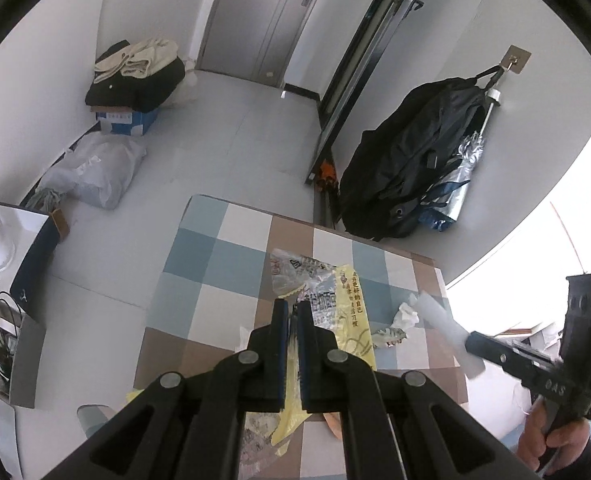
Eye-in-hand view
### The spot at (251,45) vs the spot at (376,133), which is nearer the lens?
(A) the spot at (251,45)
(B) the spot at (376,133)
(B) the spot at (376,133)

### Is the spot at (198,301) less than 16 cm out from the lens?
(A) No
(B) Yes
(A) No

### The spot at (208,65) is how far from the camera?
(A) 186 cm
(B) 331 cm
(A) 186 cm

### quick q: the spot at (223,446) under 8.2 cm from the cam?
(A) No
(B) Yes
(B) Yes

### Looking at this photo, would you say the spot at (394,182) is nearer to the camera than the spot at (142,384)?
(A) No
(B) Yes
(A) No

